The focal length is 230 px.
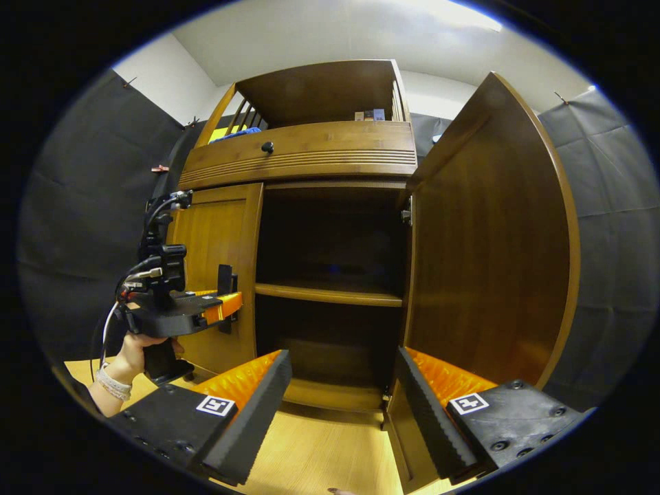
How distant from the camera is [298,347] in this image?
0.668m

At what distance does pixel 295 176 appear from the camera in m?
0.386

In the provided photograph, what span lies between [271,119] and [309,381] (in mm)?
1177

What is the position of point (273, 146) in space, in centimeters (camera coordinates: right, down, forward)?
(-12.1, -24.1, 41.1)

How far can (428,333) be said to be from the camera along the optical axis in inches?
8.22

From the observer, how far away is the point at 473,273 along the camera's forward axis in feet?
0.455

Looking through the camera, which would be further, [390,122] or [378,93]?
[378,93]

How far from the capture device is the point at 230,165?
0.425m

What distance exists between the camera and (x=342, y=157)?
371mm

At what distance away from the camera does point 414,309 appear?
10.54 inches

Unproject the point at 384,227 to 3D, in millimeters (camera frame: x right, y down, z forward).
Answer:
(188, -77, 737)

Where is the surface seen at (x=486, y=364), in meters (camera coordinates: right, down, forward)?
(0.099, 0.085, 0.095)

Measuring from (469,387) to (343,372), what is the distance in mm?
533

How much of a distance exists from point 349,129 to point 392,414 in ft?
2.033

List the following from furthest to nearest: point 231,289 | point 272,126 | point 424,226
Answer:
point 272,126 → point 231,289 → point 424,226

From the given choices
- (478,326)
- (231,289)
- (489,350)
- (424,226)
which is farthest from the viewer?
(231,289)

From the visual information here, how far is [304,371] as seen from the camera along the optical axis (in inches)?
19.92

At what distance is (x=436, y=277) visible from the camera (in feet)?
0.693

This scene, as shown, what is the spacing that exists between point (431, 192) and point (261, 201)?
0.998 ft

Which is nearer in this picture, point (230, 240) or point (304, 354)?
point (230, 240)

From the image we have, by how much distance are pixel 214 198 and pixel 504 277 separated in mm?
498

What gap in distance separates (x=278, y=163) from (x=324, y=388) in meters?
0.568

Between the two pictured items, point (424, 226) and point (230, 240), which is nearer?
point (424, 226)
